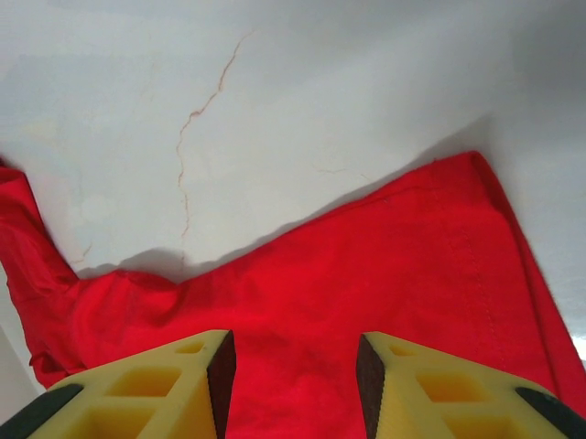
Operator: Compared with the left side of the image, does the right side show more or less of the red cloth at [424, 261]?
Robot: More
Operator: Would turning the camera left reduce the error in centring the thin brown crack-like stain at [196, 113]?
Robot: Yes
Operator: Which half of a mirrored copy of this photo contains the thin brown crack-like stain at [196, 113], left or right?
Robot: Right
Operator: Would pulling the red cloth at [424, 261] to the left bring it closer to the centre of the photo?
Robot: Yes
